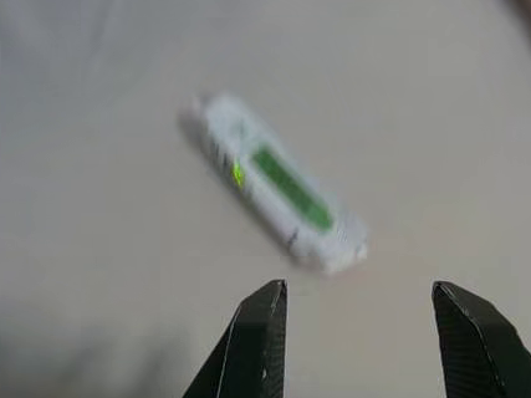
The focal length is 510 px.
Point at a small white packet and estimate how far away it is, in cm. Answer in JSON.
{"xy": [321, 233], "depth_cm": 32.2}
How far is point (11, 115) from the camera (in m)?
0.375
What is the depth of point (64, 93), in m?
0.389
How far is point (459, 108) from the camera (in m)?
0.423
